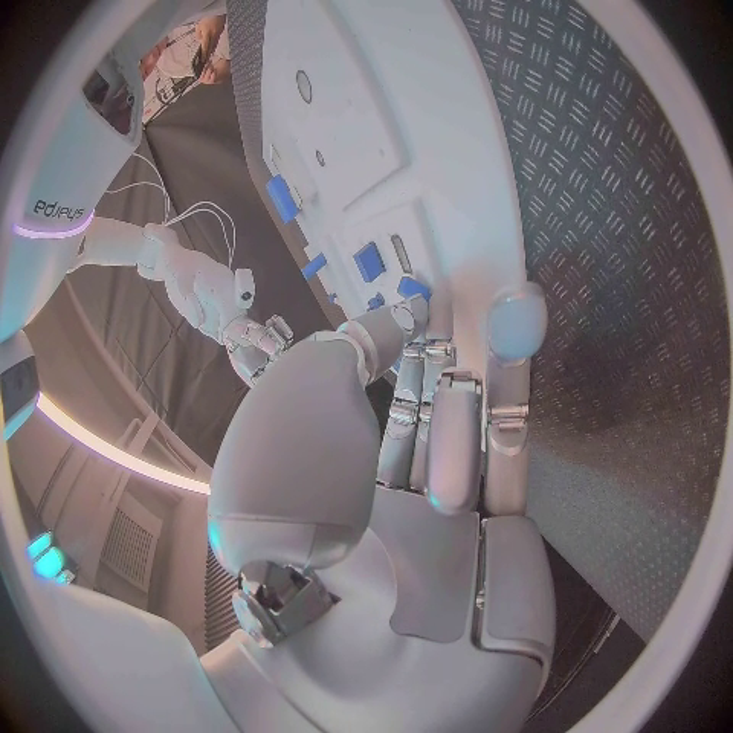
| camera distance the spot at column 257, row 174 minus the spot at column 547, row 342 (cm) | 32.7 |
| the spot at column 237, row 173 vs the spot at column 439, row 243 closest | spot at column 439, row 243 |
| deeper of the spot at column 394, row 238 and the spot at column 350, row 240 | spot at column 350, row 240 |
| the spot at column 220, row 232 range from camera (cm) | 76.7 |
